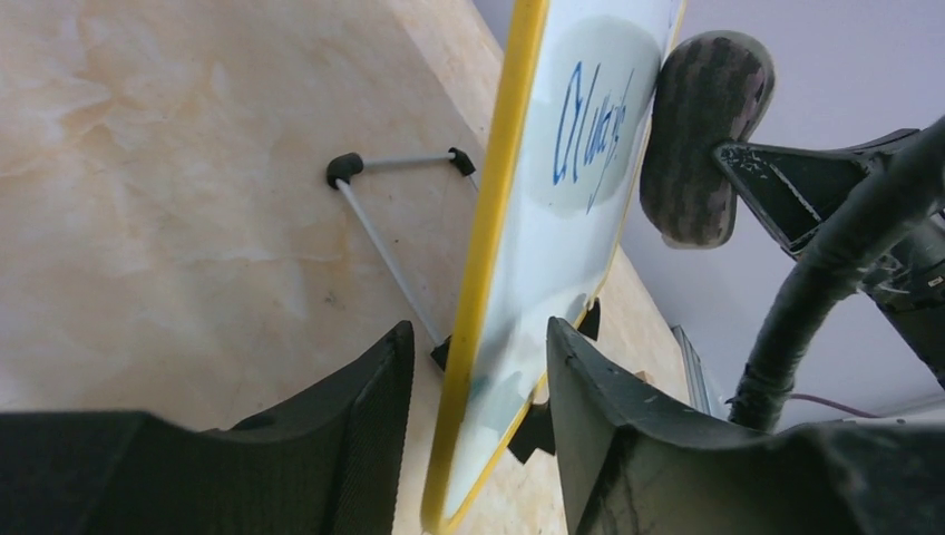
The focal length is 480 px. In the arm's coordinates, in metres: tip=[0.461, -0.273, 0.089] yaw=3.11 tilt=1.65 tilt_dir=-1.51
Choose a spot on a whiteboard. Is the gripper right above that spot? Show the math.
Whiteboard: at (588, 45)
Where the gripper would land: (480, 329)
Error right in the image ≈ -0.034 m (as if seen from straight overhead; perspective puts the point's pixel right of the landing spot)
Error up in the image ≈ 0.042 m
Image right, in the arm's axes = (cos(yaw), sin(yaw)) = (cos(3.11), sin(3.11)) = (-1.000, 0.032)
Image up, in the arm's axes = (-sin(yaw), cos(yaw)) = (-0.032, -1.000)
Move = error right × image right + error up × image up = -0.034 × (-1.000, 0.032) + 0.042 × (-0.032, -1.000) = (0.033, -0.043) m
New position = tip + move = (0.461, -0.273) + (0.033, -0.043) = (0.494, -0.316) m
Length of the move = √(0.033² + (-0.043)²) = 0.054 m
Lined up (within 0.02 m)? 0.054 ≥ 0.02, so no
